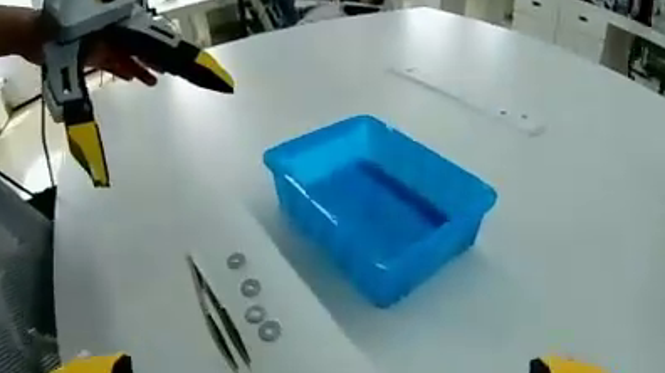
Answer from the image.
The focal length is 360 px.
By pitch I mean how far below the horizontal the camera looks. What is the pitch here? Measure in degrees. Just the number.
38
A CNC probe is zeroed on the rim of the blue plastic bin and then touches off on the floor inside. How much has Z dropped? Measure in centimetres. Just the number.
5
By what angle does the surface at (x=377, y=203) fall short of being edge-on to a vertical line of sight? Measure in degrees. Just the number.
90
